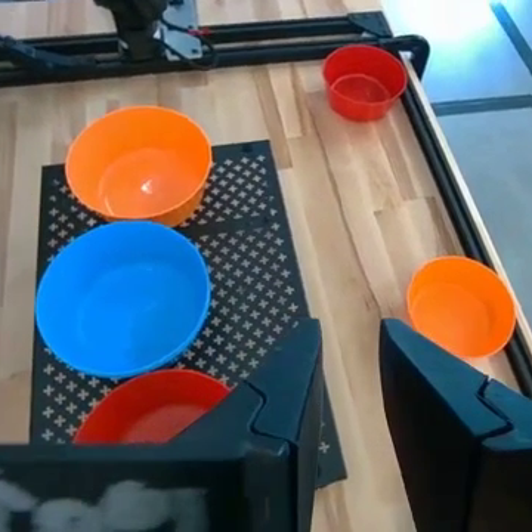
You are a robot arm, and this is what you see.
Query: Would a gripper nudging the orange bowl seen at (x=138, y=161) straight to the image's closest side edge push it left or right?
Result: left
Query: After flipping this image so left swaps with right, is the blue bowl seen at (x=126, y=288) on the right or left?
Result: right
